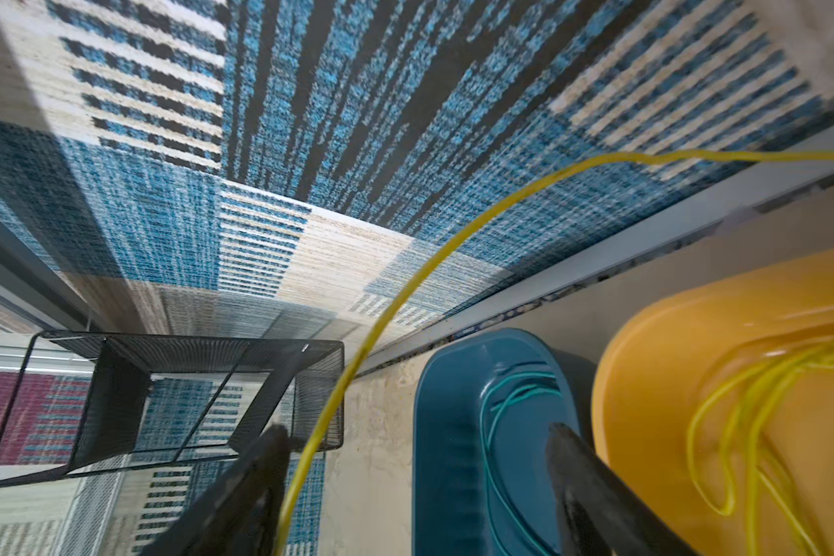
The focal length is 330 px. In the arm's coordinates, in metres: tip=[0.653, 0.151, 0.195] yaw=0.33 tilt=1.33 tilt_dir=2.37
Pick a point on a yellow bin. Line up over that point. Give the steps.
Yellow bin: pixel (700, 335)
Going straight down, the gripper lands at: (675, 458)
Error right in the picture: about 0.034 m
Error up in the picture: about 0.040 m
Picture right, in the arm's axes = (cos(yaw), sin(yaw)) = (cos(0.33), sin(0.33)) = (0.946, 0.324)
Picture up, in the arm's axes = (-sin(yaw), cos(yaw)) = (-0.324, 0.946)
Move = error right * picture right + error up * picture up = 0.034 * (0.946, 0.324) + 0.040 * (-0.324, 0.946) = (0.019, 0.049) m
Goal = tip + move = (0.653, 0.151) + (0.019, 0.049) = (0.672, 0.200) m
Distance to move = sqrt(0.019^2 + 0.049^2) = 0.053 m
Lined up before moving (within 0.02 m)? 0.053 >= 0.02, so no
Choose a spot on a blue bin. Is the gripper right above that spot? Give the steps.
Blue bin: pixel (463, 369)
Going straight down, the gripper lands at: (675, 458)
Error right in the picture: about -0.137 m
Error up in the picture: about 0.069 m
Picture right, in the arm's axes = (cos(yaw), sin(yaw)) = (cos(0.33), sin(0.33)) = (0.946, 0.324)
Picture up, in the arm's axes = (-sin(yaw), cos(yaw)) = (-0.324, 0.946)
Move = error right * picture right + error up * picture up = -0.137 * (0.946, 0.324) + 0.069 * (-0.324, 0.946) = (-0.152, 0.021) m
Goal = tip + move = (0.653, 0.151) + (-0.152, 0.021) = (0.501, 0.172) m
Distance to move = sqrt((-0.152)^2 + 0.021^2) = 0.153 m
Lined up (within 0.02 m)? 0.153 >= 0.02, so no
